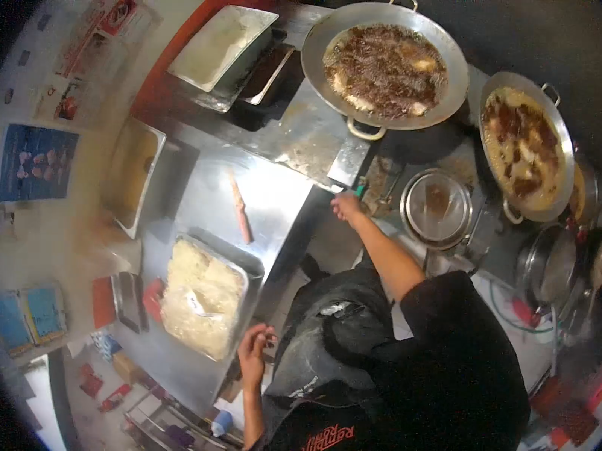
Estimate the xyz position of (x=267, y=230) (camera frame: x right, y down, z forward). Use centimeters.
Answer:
(-9.2, 1.2, 62.6)

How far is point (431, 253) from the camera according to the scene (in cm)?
65.6

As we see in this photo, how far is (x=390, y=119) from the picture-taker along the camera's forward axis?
530 mm

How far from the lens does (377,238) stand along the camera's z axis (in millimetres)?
493

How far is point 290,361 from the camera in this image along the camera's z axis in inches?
16.96

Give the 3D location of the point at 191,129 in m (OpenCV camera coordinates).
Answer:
(-0.387, -0.327, 0.690)

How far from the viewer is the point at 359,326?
18.05 inches

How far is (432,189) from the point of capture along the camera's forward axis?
0.671 meters

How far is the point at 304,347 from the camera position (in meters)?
0.428

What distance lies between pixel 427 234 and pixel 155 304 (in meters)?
1.024

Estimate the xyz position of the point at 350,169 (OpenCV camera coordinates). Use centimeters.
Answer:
(15.3, -17.6, 69.4)

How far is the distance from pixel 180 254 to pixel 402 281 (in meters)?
0.592

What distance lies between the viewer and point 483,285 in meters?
1.186

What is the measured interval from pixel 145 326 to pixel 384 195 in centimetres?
110.3

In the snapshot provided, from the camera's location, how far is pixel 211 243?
2.184 feet
